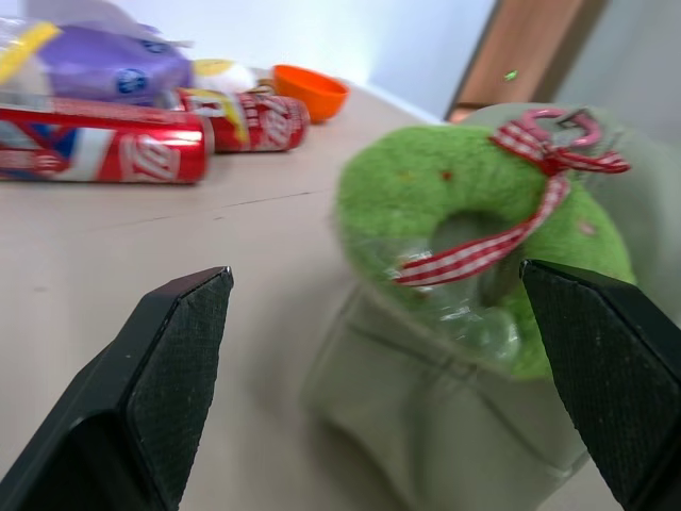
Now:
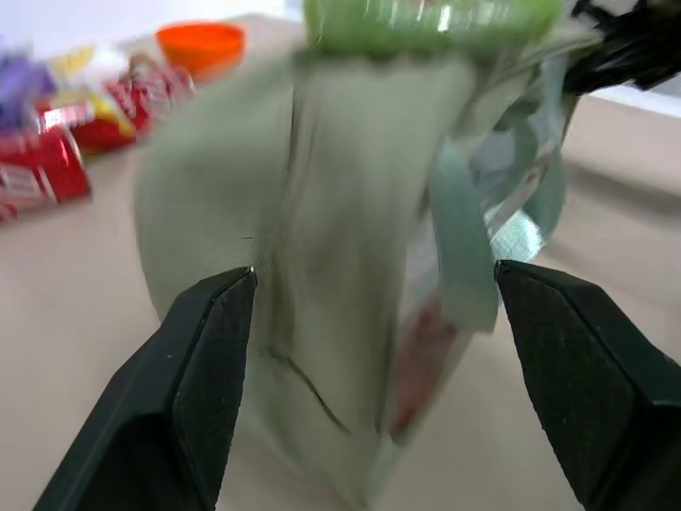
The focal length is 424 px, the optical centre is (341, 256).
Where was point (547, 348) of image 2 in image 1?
on the gripper
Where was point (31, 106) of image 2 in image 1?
[171, 91]
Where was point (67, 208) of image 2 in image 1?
[174, 187]
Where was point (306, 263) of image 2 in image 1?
hidden
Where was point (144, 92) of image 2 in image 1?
[266, 110]
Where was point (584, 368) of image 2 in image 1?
on the gripper
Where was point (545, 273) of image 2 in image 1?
on the gripper
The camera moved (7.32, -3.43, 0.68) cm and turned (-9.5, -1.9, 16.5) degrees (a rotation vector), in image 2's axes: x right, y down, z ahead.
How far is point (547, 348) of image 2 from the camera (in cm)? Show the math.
Match in image 1: it moves with the camera, so can't triangulate
Depth ≈ 7.9 cm
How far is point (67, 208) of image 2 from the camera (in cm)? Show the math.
Match in image 1: (174, 187)
Lens distortion: small
With the camera's turn undone = (174, 187) rotated by (9.5, 1.9, -16.5) degrees = (162, 165)
Parallax in x = 162 - 67 = 95 px
Pixels from centre = 162 - 341 = -179 px
Depth = (focal length · move right - pixels from centre · move ahead) / parallax = (424 · 7.32 - (-179) · 0.68) / 95 = (3103.68 - (-121.72)) / 95 = 3225.4 / 95 = 34.0 cm
